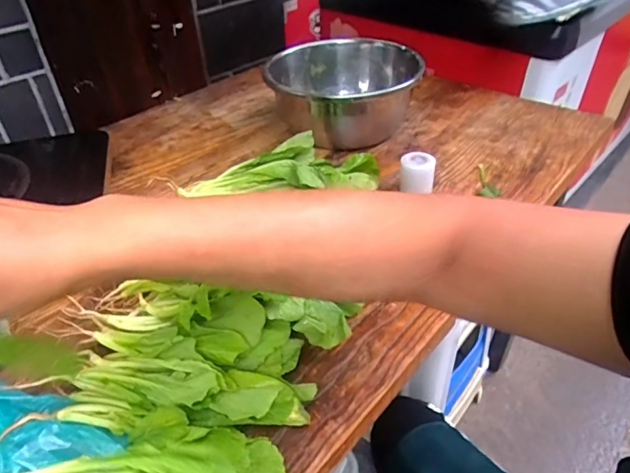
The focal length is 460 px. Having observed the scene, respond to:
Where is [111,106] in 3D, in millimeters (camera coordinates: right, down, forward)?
(-404, -257, 922)

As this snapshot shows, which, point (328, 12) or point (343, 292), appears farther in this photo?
point (328, 12)

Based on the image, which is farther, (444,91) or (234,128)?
(444,91)

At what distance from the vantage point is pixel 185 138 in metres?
0.843

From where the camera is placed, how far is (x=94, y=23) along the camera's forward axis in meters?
0.810

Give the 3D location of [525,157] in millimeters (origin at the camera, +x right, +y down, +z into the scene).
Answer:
(353, -132, 779)

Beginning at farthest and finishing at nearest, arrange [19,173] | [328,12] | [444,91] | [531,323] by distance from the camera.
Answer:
[328,12] > [444,91] > [19,173] > [531,323]

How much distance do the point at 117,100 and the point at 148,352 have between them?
66.0 centimetres

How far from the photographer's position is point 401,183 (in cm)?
69.0

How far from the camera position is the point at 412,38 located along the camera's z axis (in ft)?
4.111

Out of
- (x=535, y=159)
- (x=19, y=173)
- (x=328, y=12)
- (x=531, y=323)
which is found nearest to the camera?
(x=531, y=323)

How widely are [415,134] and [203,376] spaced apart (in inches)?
24.58

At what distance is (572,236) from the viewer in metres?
0.255

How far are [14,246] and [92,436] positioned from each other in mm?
236

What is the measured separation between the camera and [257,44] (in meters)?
1.219

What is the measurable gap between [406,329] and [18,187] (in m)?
0.533

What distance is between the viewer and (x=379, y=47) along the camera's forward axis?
2.772ft

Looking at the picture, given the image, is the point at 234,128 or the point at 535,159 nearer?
the point at 535,159

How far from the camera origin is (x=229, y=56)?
124.1 cm

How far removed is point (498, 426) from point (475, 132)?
2.450 ft

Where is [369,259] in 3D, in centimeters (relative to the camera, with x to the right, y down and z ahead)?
(3.3, 1.4, 28.2)

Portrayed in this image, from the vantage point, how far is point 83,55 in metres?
0.846

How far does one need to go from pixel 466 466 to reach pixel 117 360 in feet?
1.449
